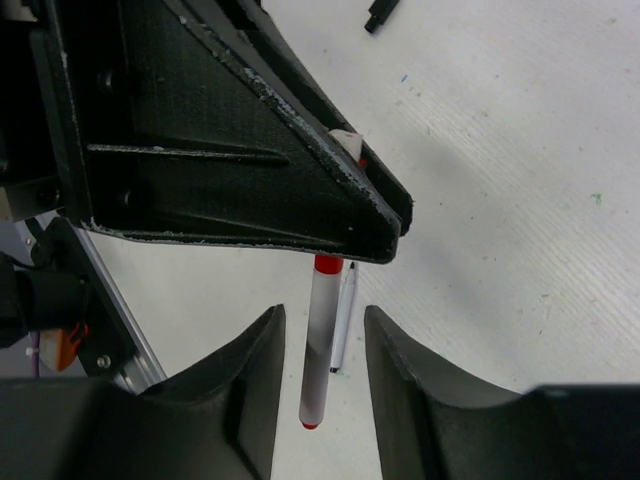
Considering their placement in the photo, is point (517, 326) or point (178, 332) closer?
point (517, 326)

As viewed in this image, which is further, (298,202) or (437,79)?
(437,79)

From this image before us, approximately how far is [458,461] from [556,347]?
240 millimetres

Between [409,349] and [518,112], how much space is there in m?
0.234

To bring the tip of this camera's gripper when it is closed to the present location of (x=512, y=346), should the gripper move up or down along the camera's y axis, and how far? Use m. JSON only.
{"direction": "down", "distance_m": 0.049}

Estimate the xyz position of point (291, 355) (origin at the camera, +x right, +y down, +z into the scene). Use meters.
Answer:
(-0.031, 0.092, 0.332)

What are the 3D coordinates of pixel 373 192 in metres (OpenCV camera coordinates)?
(0.011, -0.013, 0.096)

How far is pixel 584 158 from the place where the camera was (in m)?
0.250

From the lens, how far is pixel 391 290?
0.299m

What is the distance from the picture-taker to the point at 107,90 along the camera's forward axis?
0.300 ft

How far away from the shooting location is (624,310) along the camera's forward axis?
9.36 inches

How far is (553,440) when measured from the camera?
32 mm

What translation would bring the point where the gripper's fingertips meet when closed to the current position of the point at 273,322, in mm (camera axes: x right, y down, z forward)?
(-15, 5, -31)

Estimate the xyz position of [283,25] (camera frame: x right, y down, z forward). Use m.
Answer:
(-0.040, -0.198, 0.350)

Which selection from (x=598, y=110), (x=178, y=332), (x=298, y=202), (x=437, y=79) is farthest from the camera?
(x=178, y=332)

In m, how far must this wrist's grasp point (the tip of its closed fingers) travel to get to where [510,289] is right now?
0.170

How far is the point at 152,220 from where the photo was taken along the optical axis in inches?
4.23

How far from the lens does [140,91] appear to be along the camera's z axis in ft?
0.317

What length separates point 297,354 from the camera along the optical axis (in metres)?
0.330

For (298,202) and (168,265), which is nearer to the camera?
(298,202)

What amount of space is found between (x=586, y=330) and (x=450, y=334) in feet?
0.275

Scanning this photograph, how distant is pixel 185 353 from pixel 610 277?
0.354 metres

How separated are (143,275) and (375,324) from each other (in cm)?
35.6

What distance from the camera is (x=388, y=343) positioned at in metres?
0.102

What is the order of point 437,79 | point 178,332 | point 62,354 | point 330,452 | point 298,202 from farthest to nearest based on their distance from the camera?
point 62,354
point 178,332
point 330,452
point 437,79
point 298,202

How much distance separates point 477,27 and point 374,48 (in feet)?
0.255

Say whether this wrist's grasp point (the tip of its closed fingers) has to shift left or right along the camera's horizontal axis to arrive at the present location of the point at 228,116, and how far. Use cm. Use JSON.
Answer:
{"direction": "left", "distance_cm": 2.3}
